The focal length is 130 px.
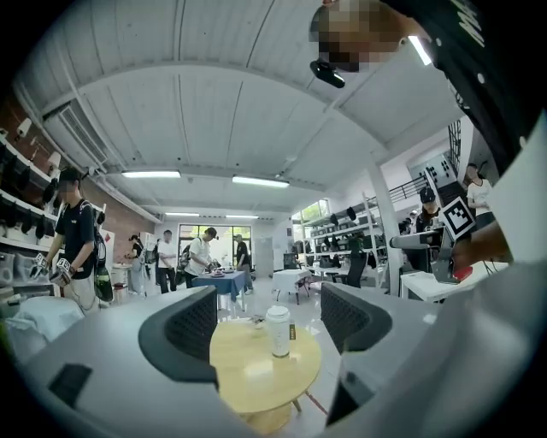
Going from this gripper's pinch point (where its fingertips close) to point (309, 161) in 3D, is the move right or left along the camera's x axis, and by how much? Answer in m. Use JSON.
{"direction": "right", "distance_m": 0.766}

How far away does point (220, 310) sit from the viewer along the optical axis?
91.51 inches

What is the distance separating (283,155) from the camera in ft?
7.809

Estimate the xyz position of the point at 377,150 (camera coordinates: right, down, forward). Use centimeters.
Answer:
(221.2, -148.0, 213.8)

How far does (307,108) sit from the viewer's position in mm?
1416

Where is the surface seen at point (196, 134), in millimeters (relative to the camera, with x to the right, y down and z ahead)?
(-1226, -1364, 1670)

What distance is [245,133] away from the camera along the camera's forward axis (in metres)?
1.803

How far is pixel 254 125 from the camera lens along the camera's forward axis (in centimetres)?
168.0

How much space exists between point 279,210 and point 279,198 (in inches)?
32.05

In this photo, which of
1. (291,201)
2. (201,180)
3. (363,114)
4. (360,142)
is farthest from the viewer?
(291,201)

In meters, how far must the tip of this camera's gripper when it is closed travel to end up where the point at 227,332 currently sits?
0.742

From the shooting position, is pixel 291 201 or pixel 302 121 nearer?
pixel 302 121

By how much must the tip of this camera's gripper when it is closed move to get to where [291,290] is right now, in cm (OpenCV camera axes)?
(37.7, 140.5, 239.2)

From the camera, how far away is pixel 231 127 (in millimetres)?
1660

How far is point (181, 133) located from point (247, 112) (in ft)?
3.638

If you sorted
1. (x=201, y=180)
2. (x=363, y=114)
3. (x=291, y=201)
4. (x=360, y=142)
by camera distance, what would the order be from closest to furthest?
1. (x=363, y=114)
2. (x=360, y=142)
3. (x=201, y=180)
4. (x=291, y=201)

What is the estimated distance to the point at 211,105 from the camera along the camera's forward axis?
126.9 cm

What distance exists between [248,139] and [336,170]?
2.194 meters

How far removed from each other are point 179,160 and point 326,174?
3371 millimetres

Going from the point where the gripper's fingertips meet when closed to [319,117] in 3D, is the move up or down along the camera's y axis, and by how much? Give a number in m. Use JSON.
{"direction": "up", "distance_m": 1.567}

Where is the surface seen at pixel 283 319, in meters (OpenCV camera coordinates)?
(0.036, 0.355, 0.399)

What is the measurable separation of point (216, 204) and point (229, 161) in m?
2.214

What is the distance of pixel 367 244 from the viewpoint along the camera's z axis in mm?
2258

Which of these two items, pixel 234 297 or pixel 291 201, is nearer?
pixel 234 297

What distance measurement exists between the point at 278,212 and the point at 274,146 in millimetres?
3222

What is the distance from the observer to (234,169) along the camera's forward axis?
2.702 meters

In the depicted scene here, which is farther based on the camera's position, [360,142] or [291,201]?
[291,201]
